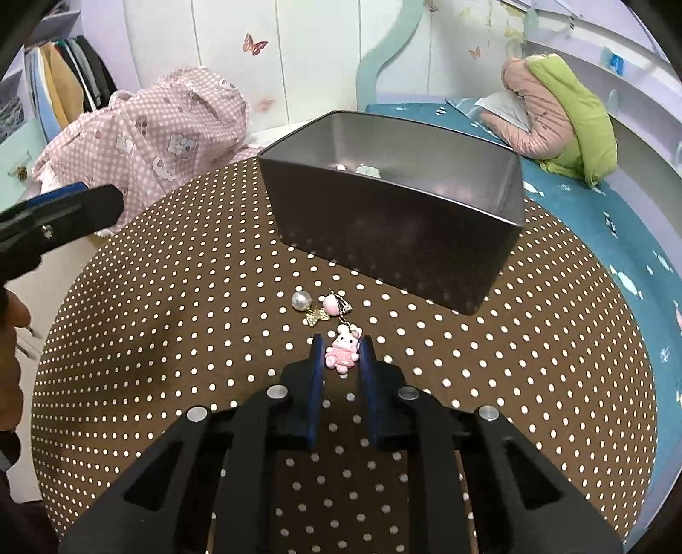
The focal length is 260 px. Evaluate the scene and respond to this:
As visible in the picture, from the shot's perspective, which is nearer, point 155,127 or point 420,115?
point 155,127

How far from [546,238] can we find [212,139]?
1.01 m

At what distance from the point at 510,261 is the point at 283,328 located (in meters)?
0.16

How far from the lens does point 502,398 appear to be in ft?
0.35

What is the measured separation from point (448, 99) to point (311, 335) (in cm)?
167.3

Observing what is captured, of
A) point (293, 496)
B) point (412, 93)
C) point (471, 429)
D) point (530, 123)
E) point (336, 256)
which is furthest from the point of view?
point (412, 93)

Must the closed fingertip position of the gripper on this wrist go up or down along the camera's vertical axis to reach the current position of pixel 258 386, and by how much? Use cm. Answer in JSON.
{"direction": "down", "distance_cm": 1.9}

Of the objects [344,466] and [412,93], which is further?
[412,93]

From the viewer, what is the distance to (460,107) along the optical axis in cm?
115.9

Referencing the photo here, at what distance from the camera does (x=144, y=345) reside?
137 millimetres

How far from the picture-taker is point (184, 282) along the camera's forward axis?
0.17m

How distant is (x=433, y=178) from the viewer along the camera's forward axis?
0.606 feet

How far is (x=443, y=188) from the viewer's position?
18.7cm

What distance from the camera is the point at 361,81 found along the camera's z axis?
3.564 feet

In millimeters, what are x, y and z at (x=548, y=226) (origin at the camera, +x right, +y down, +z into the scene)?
(190, -46, 182)

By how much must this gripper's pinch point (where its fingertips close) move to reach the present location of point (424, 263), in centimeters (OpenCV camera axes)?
(4.2, -4.4, 0.0)

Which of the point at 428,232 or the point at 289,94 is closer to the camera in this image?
the point at 428,232

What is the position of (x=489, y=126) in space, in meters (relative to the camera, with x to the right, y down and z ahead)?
(0.734, -0.746, 0.988)

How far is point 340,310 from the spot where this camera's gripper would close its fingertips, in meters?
0.03

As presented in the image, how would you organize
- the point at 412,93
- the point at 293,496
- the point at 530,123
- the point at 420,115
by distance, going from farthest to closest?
the point at 412,93, the point at 420,115, the point at 530,123, the point at 293,496

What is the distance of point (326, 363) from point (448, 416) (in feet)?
0.25

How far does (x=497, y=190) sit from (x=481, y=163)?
0.02 metres

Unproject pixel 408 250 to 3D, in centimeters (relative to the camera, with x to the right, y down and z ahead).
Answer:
(3.4, -1.3, 12.9)

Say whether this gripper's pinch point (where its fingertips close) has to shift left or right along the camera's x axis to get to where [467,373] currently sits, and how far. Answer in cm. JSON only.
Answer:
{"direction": "right", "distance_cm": 6.4}

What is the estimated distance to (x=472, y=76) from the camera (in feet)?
3.56

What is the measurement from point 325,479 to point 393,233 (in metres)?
0.12

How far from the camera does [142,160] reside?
1.635 feet
